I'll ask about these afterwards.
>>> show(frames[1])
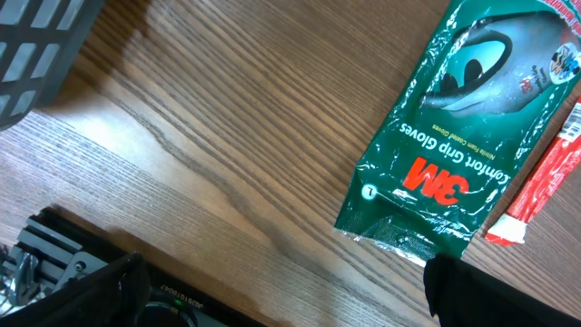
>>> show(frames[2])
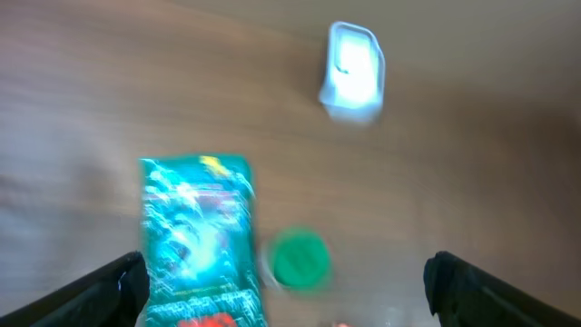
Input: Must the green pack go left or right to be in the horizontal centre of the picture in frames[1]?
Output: left
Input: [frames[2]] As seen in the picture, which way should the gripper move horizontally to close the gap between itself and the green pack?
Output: left
